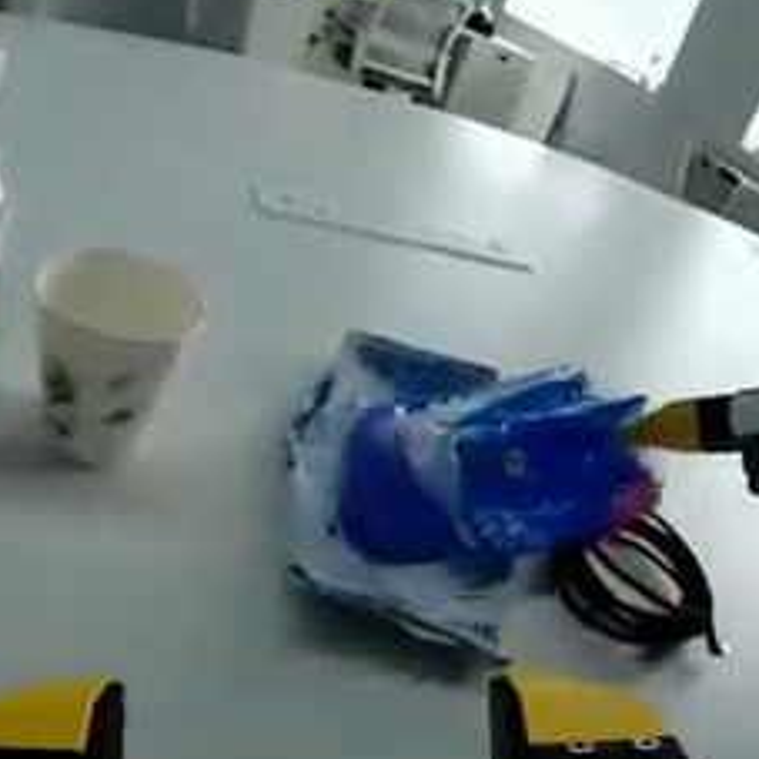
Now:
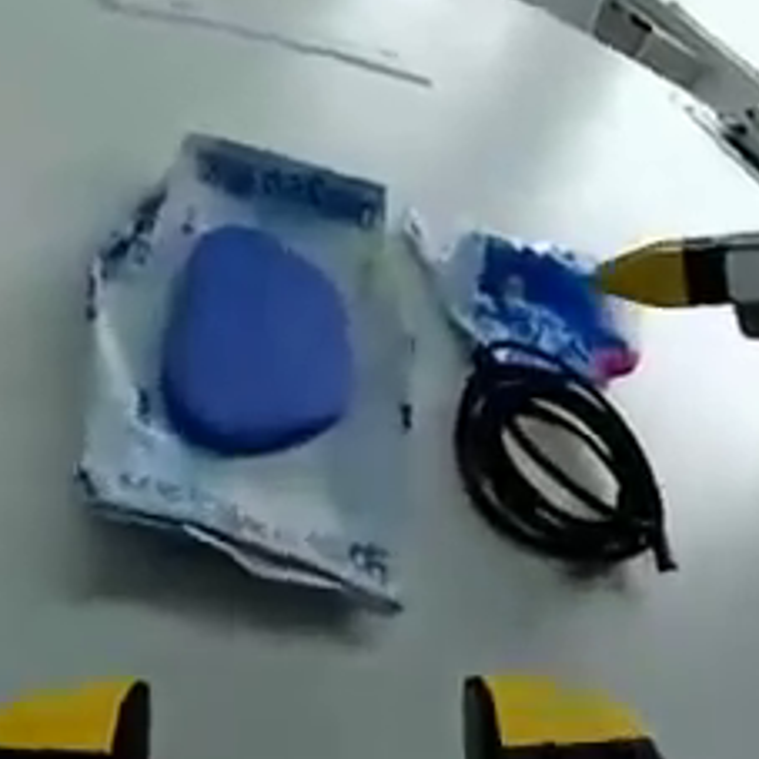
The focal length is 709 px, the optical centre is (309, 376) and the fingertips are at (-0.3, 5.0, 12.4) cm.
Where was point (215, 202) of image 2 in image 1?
[372, 384]
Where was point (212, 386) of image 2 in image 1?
[378, 516]
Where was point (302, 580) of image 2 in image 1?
[443, 640]
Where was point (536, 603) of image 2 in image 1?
[612, 676]
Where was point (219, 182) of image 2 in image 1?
[373, 368]
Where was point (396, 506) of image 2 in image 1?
[506, 598]
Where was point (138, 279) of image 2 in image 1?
[320, 441]
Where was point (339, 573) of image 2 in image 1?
[467, 638]
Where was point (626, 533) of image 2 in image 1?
[683, 623]
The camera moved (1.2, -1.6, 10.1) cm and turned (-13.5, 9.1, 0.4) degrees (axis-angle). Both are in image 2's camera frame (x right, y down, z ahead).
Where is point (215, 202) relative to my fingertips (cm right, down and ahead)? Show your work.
Same point in image 1: (372, 384)
Lens distortion: too large to triangulate
Depth: about 30.2 cm
Right of the camera: about -4.1 cm
Down from the camera: about -7.6 cm
Offset = (right, down, depth) - fingertips = (-4.1, -7.6, 30.2) - (-0.3, 5.0, 12.4) = (-3.8, -12.6, 17.8) cm
Between the fingers? no
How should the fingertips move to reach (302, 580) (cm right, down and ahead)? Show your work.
Same point in image 1: (443, 640)
Lens distortion: too large to triangulate
Depth: about 19.1 cm
Right of the camera = (x - centre x) * depth / focal length = (302 - 309) * 19.1 / 709 = -0.2 cm
Down from the camera = (y - centre y) * depth / focal length = (580 - 376) * 19.1 / 709 = 5.5 cm
Offset = (right, down, depth) - fingertips = (-0.2, 5.5, 19.1) - (-0.3, 5.0, 12.4) = (0.1, 0.5, 6.7) cm
Between the fingers? no
